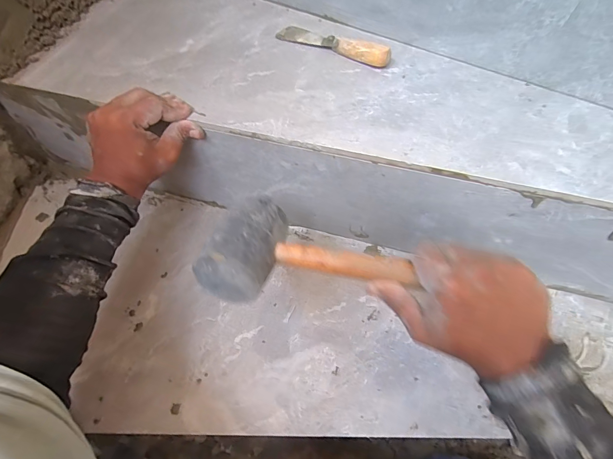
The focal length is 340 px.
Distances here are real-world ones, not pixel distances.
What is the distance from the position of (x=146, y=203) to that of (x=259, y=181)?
205mm

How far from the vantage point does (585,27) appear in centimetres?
34.4

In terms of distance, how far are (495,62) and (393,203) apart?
214mm

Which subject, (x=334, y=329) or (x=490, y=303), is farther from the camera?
(x=334, y=329)

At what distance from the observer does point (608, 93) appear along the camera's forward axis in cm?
37.0

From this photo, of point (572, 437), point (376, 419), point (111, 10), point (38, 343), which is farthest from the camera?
point (111, 10)

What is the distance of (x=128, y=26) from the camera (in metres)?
0.52

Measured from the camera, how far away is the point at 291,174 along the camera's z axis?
16.52 inches

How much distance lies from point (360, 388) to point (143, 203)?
41.3 cm

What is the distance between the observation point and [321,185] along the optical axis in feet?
1.38

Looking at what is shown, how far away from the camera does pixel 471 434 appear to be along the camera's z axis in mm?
359

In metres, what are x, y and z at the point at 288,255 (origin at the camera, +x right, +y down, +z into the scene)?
(-0.016, 0.024, 0.316)

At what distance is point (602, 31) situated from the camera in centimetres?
33.9

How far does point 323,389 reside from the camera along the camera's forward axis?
0.39 m

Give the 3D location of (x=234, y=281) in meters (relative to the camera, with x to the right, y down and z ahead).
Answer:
(-0.060, 0.044, 0.287)

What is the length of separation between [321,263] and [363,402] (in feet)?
0.60

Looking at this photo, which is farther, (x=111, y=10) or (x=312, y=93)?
(x=111, y=10)

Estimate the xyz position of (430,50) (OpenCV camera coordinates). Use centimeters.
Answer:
(16.4, -23.9, 45.3)

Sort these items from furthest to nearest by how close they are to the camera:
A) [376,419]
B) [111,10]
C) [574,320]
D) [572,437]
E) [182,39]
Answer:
[111,10] > [182,39] > [574,320] > [376,419] > [572,437]

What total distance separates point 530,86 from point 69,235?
52.7 centimetres

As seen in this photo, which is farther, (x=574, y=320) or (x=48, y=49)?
(x=48, y=49)

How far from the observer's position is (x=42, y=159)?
57.7 cm

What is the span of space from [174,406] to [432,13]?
55.9cm
